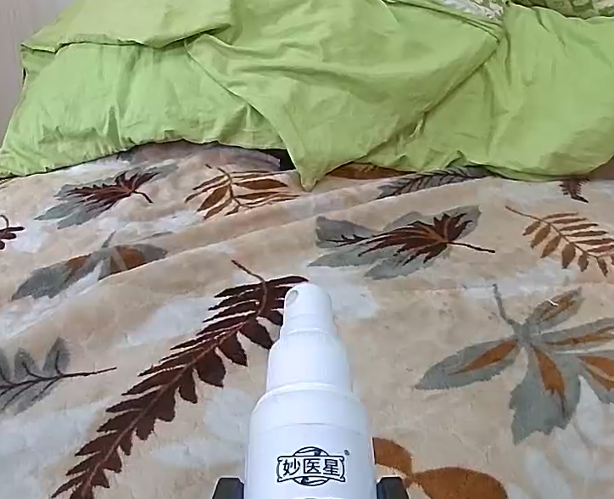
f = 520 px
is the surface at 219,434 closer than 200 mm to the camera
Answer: no
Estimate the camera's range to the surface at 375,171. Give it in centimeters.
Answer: Roughly 61.3 cm from the viewpoint.
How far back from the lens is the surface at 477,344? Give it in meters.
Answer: Roughly 0.306 m.
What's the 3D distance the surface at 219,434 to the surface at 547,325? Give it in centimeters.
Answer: Looks like 22.4 cm.
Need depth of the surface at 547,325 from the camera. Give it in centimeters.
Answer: I'd estimate 32.1 cm.
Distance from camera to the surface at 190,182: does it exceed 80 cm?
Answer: no
